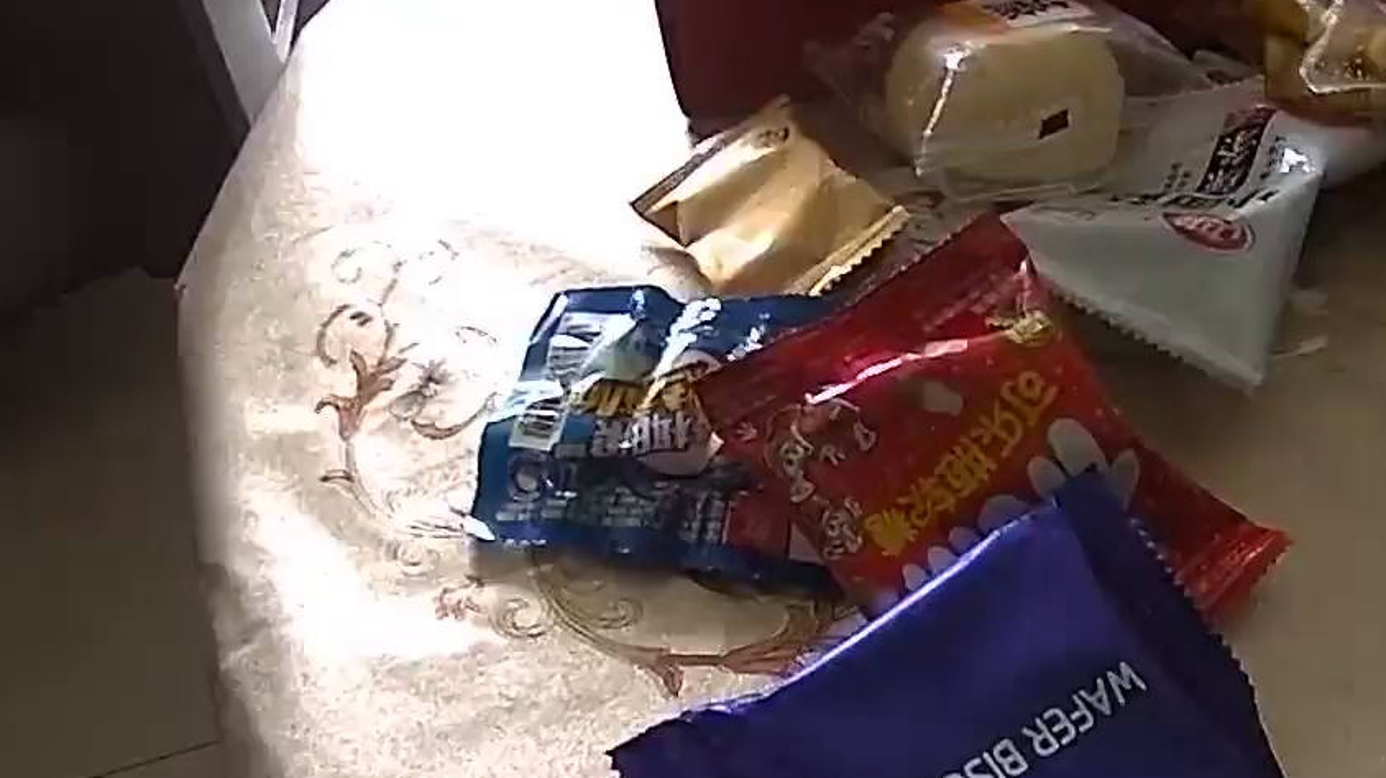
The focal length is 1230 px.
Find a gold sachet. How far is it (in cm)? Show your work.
Position in the image: (772, 201)
Edge pixels: (699, 269), (835, 161)
Span in pixels = √((835 - 699)² + (269 - 161)²) = 174 px
Physical span ≈ 4.1 cm
Depth = focal length · physical span / span in pixels = 1230 · 4.1 / 174 = 29.0 cm
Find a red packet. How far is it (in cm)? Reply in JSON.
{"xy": [938, 430], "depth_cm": 22.9}
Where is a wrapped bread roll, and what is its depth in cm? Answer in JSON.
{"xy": [1002, 84], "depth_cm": 25.9}
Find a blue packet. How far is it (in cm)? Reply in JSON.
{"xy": [592, 430], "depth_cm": 24.6}
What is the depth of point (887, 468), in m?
0.23
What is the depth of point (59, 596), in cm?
56.9
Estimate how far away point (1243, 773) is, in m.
0.20
